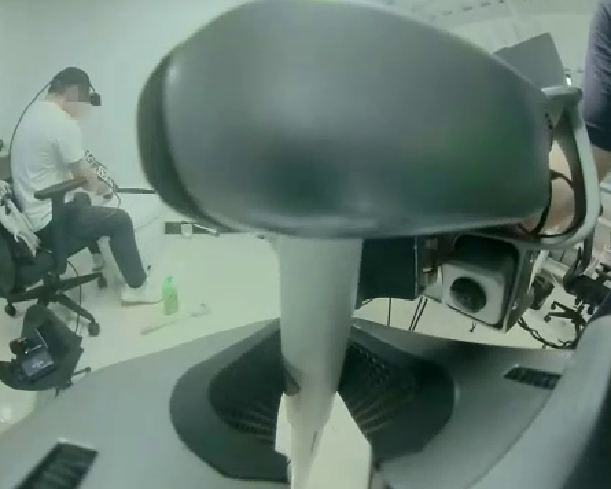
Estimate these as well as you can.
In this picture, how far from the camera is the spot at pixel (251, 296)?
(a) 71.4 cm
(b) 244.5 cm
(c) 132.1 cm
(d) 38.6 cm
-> (c) 132.1 cm
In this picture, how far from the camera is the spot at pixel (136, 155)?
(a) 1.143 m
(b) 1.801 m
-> (a) 1.143 m
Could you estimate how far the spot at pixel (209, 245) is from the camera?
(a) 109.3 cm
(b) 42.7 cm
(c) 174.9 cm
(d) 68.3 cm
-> (c) 174.9 cm
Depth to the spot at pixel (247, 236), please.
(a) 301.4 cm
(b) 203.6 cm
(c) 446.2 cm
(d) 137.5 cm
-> (b) 203.6 cm
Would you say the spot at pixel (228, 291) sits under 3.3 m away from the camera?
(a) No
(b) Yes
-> (b) Yes
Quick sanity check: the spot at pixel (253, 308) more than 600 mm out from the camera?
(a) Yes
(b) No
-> (a) Yes
